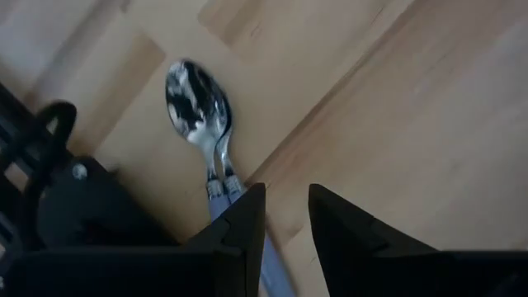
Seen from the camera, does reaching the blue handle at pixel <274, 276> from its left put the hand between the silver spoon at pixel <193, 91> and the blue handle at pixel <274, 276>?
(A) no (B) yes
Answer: (B) yes
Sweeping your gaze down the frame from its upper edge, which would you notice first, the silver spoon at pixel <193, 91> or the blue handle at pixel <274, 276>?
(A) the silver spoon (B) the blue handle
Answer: (A) the silver spoon
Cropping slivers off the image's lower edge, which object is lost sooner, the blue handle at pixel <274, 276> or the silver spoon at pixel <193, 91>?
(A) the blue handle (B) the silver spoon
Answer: (A) the blue handle
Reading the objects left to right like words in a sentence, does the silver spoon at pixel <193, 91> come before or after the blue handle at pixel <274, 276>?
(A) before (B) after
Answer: (A) before
